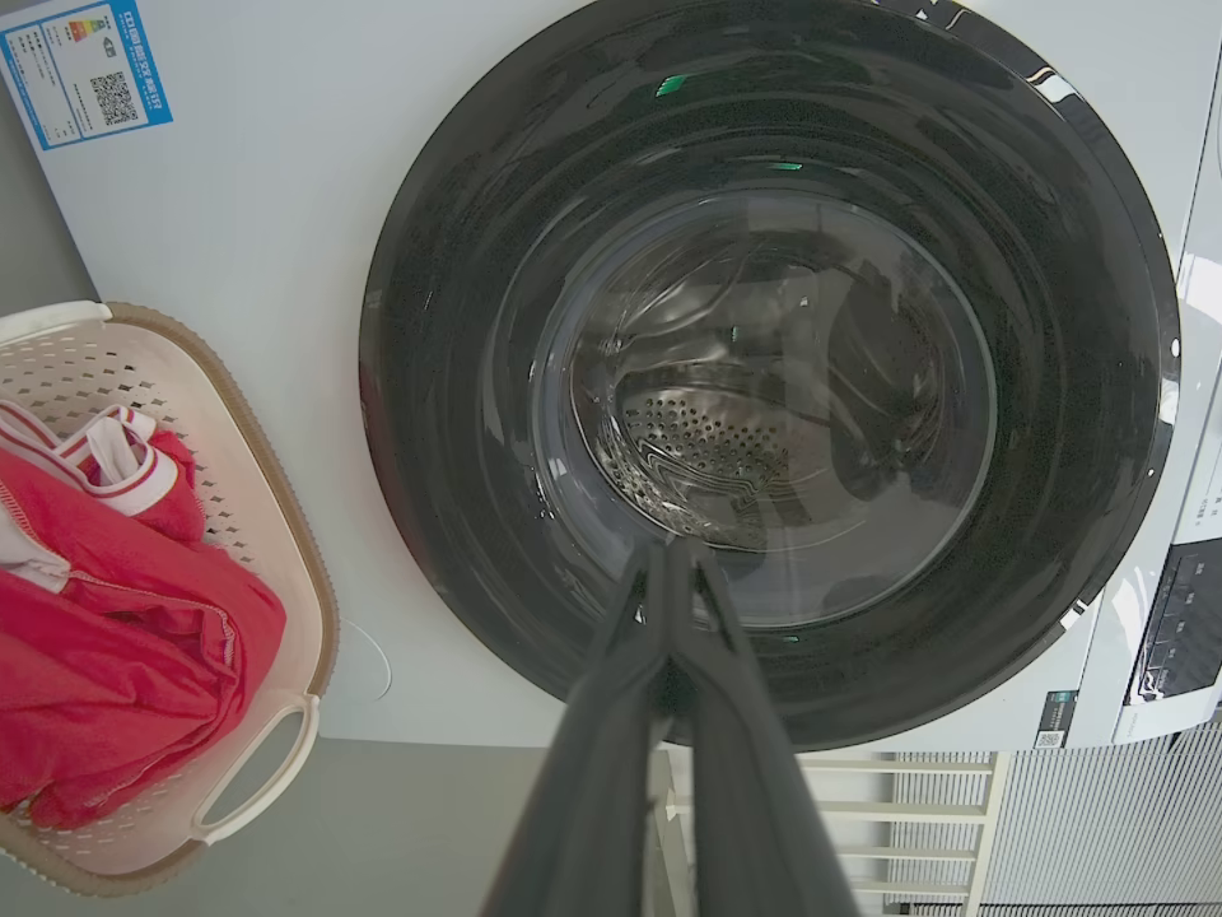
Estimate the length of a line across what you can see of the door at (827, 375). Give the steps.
Actual size ≈ 42.2 cm
Edges: (362, 375), (1179, 375)
Size in the image = 1179 - 362 = 817 px
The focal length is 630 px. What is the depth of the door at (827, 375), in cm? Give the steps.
Distance = focal length * actual size / size in the image = 630 * 42.2 / 817 = 32.5 cm
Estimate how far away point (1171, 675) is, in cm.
43.4
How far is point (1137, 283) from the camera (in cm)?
28.3
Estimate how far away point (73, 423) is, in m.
0.34
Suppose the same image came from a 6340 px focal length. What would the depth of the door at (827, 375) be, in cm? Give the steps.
Distance = focal length * actual size / size in the image = 6340 * 42.2 / 817 = 327.5 cm
